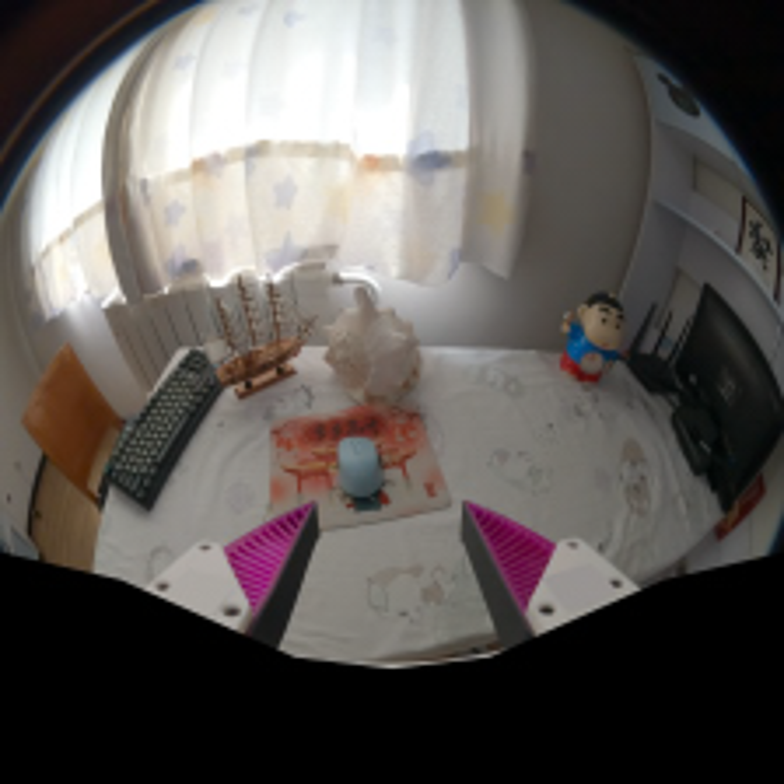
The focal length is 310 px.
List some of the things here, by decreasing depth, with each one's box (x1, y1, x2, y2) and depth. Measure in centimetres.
1. white radiator: [105, 273, 378, 392]; 73.7 cm
2. cartoon boy figurine: [560, 294, 623, 382]; 54.2 cm
3. wooden model ship: [214, 276, 315, 399]; 50.8 cm
4. large white seashell: [326, 287, 420, 406]; 50.7 cm
5. red mouse pad: [270, 406, 452, 528]; 44.9 cm
6. light blue computer mouse: [340, 438, 385, 497]; 40.9 cm
7. black keyboard: [98, 350, 224, 511]; 38.9 cm

